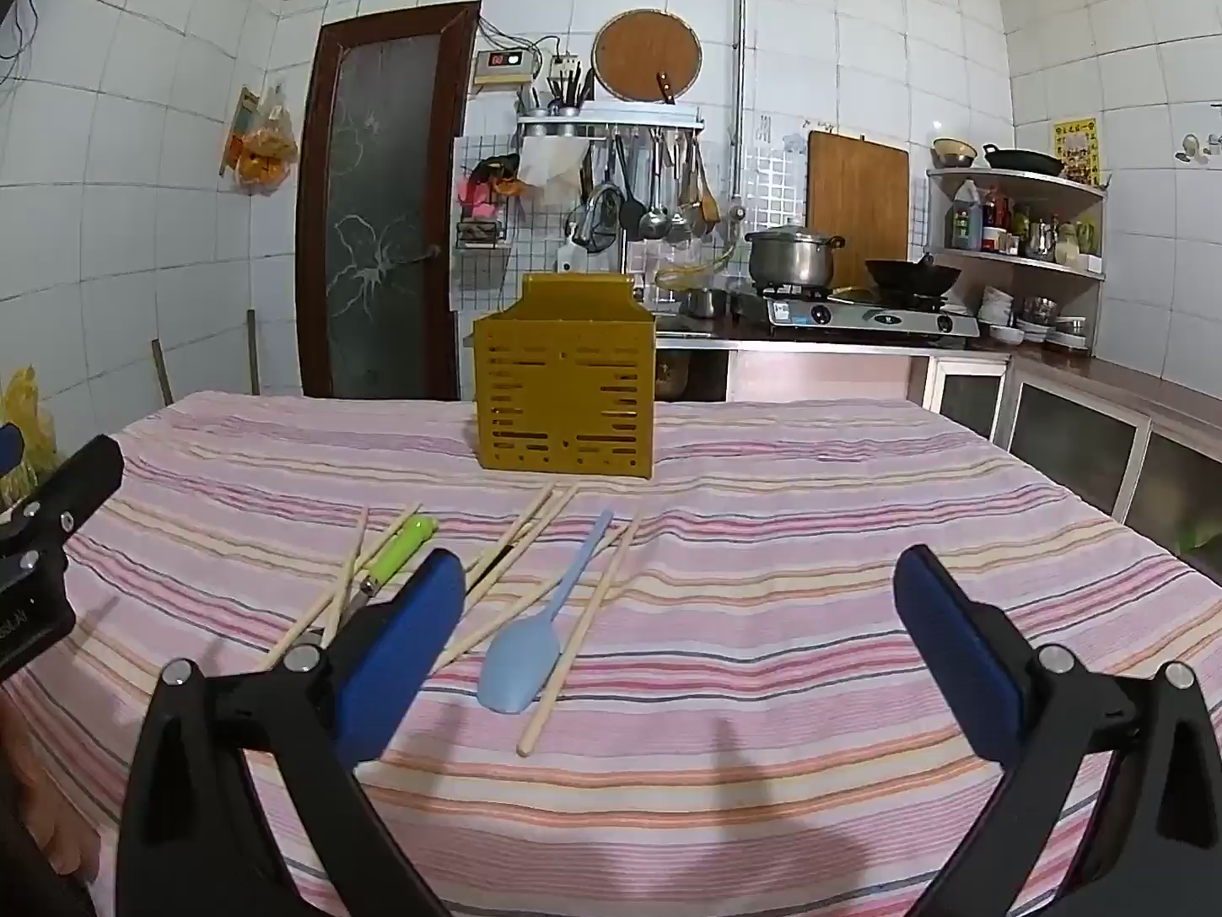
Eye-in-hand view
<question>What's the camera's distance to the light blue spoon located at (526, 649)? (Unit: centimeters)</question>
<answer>21.6</answer>
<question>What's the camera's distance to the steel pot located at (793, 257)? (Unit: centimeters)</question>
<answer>135.8</answer>
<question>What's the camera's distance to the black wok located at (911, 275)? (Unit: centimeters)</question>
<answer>142.6</answer>
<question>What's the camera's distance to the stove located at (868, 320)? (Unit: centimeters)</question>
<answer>132.9</answer>
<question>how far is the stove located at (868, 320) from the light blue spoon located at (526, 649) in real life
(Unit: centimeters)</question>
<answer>129.9</answer>
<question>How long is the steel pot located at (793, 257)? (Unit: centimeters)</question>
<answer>23.1</answer>
